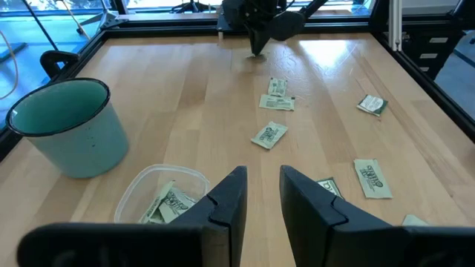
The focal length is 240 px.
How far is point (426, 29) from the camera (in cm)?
61.3
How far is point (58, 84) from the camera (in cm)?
32.1
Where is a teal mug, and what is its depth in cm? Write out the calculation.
Location: (63, 116)
Endpoints: (49, 84), (83, 177)
Apparent span = sqrt((83 - 49)^2 + (177 - 84)^2) = 99 px
Actual span ≈ 13.3 cm
Distance = focal length * actual span / apparent span = 240 * 13.3 / 99 = 32.2 cm
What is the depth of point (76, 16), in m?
2.939
